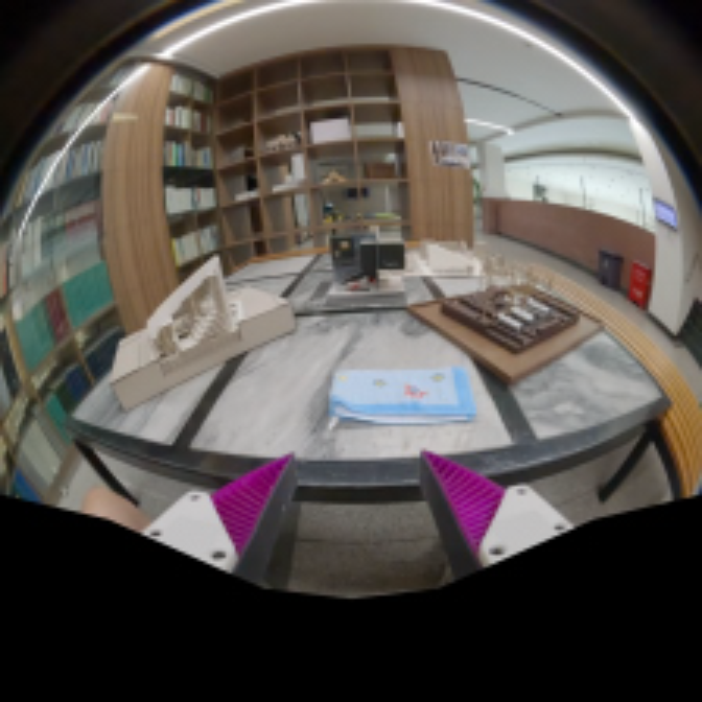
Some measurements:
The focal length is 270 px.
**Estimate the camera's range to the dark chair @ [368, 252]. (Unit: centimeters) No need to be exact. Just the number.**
91

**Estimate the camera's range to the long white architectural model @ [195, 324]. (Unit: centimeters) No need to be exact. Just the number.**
66

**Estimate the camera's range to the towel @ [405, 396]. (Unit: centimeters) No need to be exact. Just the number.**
47

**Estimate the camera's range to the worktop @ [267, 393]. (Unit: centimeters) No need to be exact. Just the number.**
53

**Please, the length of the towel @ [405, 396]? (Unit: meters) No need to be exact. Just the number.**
0.25

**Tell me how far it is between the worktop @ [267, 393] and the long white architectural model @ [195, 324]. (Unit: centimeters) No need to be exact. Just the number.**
32

